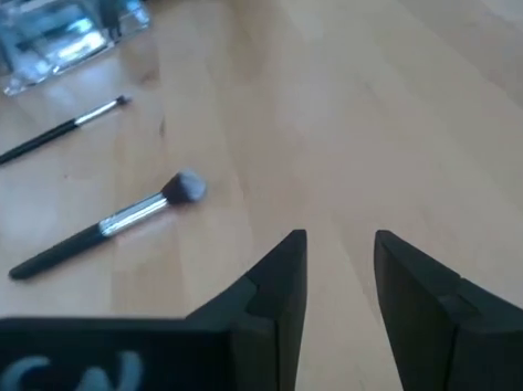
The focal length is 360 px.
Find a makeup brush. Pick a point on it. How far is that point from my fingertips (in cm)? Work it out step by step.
Where the fingertips would meet: pixel (341, 251), depth ≈ 10.9 cm
Makeup brush: pixel (182, 191), depth ≈ 23.8 cm
Ahead = object depth − fingertip depth = 23.8 − 10.9 = 12.9 cm
Right of the fingertips ≈ -9.3 cm
Down from the fingertips ≈ -1.8 cm
Distance = √(ahead² + right² + down²) = √(12.9² + (-9.3)² + (-1.8)²) = 16.0 cm
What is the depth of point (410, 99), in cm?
25.3
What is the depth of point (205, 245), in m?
0.22
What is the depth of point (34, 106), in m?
0.39
